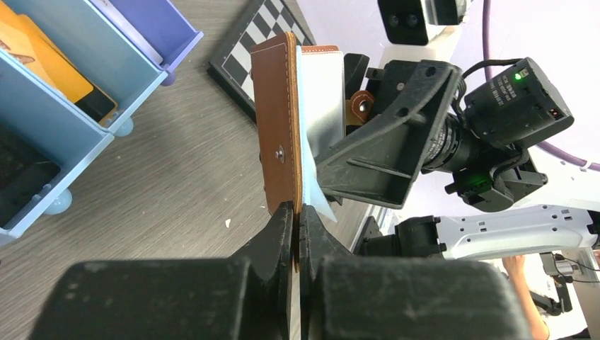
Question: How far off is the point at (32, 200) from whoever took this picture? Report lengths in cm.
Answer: 19 centimetres

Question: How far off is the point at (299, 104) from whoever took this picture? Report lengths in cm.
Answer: 12 centimetres

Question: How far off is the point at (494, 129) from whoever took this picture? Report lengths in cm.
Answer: 24 centimetres

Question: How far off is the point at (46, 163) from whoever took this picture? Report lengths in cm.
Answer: 21 centimetres

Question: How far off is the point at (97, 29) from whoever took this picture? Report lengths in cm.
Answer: 22 centimetres

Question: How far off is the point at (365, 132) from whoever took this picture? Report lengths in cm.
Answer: 19 centimetres

